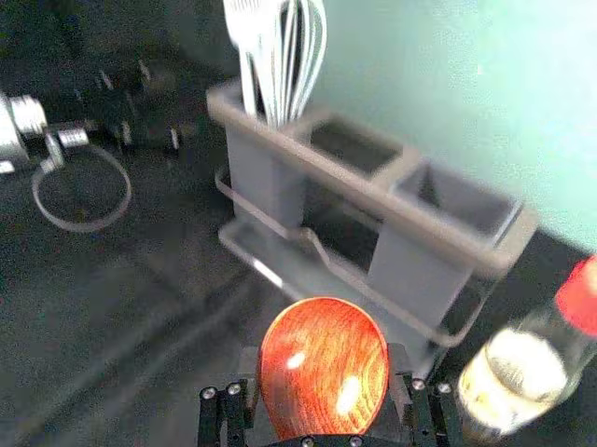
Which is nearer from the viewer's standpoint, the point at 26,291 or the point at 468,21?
the point at 26,291

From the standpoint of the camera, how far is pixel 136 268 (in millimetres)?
363

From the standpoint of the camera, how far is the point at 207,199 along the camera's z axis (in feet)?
1.42

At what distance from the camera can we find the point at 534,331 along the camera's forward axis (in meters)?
0.20

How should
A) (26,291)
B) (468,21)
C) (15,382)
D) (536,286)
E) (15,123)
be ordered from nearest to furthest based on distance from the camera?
(15,382) → (15,123) → (26,291) → (536,286) → (468,21)

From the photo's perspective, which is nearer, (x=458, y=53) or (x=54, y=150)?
(x=54, y=150)

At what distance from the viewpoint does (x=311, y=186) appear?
18.28 inches

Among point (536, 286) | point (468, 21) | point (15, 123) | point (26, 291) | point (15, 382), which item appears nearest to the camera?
point (15, 382)

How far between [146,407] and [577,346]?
283mm

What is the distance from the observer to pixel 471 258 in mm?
186

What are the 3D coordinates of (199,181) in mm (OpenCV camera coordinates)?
(-123, -54, 457)

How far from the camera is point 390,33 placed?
0.74 m

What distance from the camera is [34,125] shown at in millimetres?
320

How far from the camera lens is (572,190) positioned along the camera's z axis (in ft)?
2.18

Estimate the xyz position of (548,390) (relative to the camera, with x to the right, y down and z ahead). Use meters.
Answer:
(0.139, 0.092, 0.202)

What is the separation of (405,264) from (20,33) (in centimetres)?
74.3

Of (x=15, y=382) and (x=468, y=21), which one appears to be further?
(x=468, y=21)

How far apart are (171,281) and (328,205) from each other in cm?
19.7

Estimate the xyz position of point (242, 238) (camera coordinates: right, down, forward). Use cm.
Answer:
(-5.8, 1.5, 38.6)

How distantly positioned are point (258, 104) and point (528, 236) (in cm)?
20.7

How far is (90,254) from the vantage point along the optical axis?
0.37 metres

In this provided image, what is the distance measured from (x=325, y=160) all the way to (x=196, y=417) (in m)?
0.21

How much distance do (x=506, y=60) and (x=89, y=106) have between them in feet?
2.13
